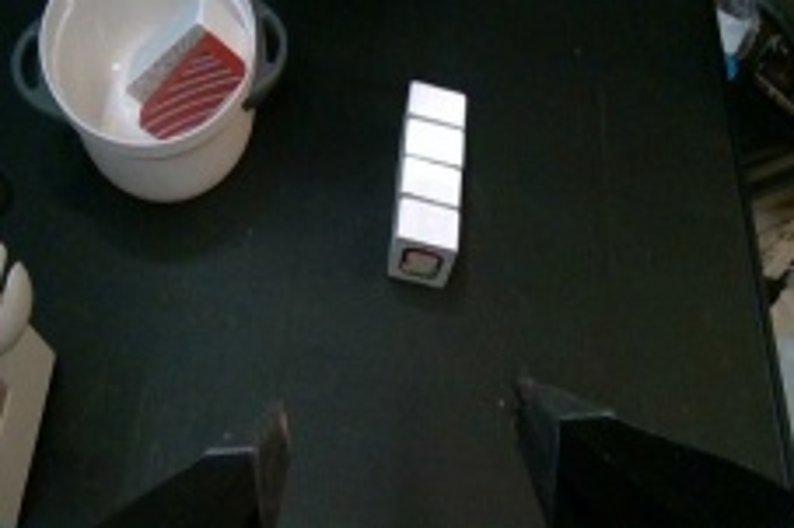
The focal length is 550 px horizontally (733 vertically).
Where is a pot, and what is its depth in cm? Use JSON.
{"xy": [99, 54], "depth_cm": 32.4}
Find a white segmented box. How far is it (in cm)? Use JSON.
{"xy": [431, 180], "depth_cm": 32.4}
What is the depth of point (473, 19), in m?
0.41
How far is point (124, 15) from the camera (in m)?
0.33
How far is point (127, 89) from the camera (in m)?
0.32
